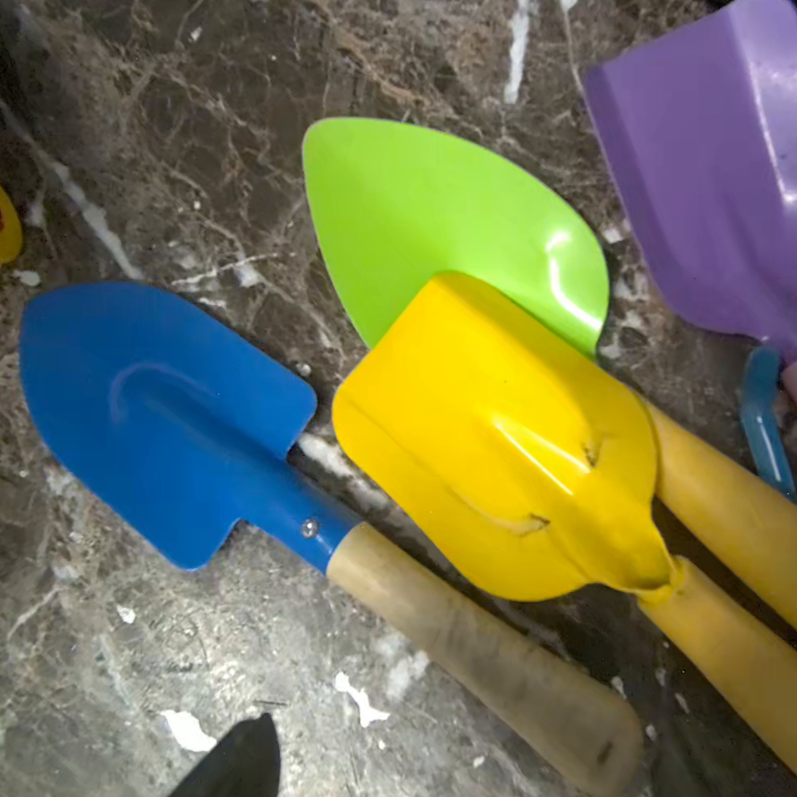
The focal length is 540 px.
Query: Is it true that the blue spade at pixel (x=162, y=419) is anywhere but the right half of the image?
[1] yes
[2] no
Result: [1]
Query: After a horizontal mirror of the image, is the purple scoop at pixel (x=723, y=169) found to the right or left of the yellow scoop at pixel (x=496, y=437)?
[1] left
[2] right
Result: [1]
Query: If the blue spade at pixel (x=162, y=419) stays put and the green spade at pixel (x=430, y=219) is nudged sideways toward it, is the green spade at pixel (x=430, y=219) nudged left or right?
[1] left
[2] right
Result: [1]
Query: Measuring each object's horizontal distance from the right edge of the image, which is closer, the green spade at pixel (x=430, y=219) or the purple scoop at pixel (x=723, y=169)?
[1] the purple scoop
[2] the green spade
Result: [1]
